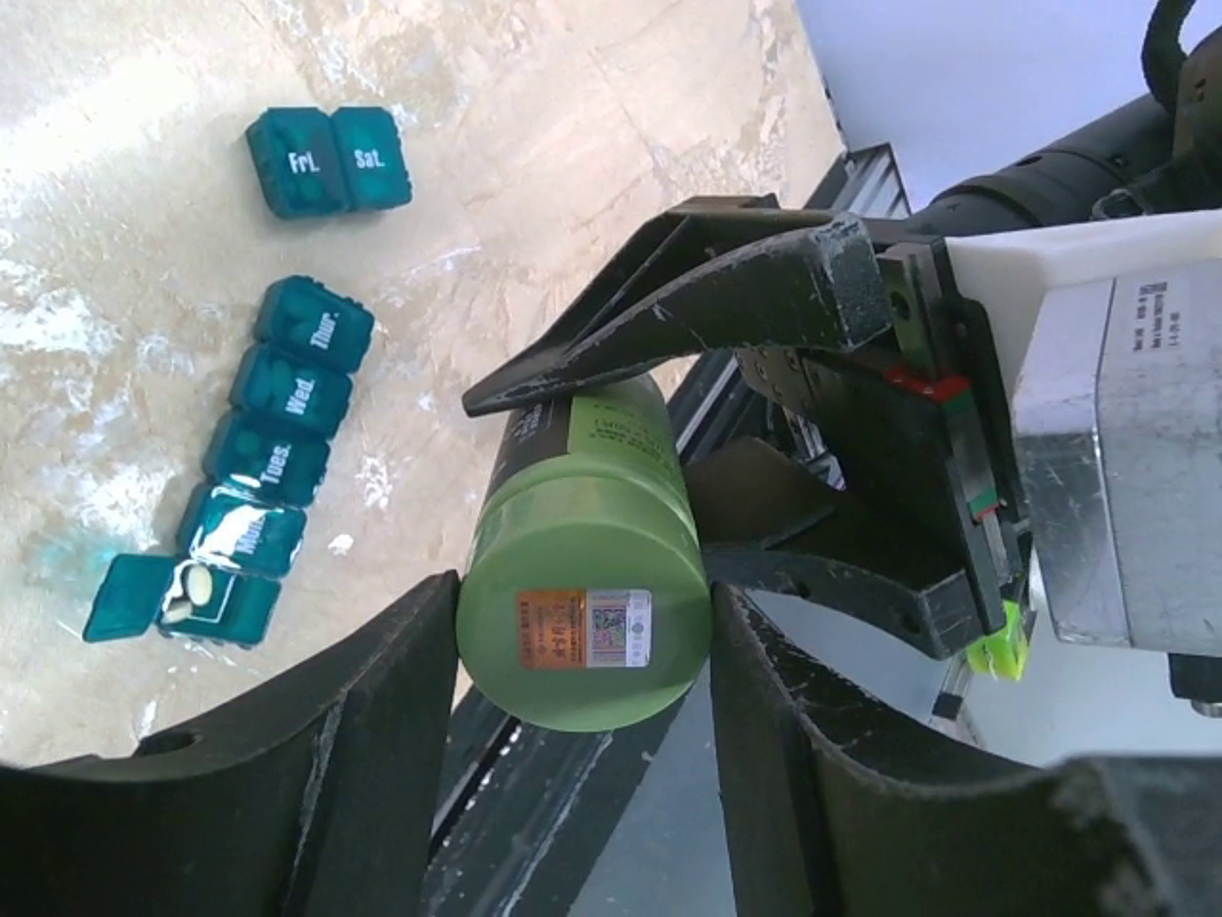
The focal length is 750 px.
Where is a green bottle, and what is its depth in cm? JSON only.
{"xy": [583, 602], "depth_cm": 13.3}
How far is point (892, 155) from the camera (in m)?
0.683
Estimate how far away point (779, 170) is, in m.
0.563
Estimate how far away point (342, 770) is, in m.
0.076
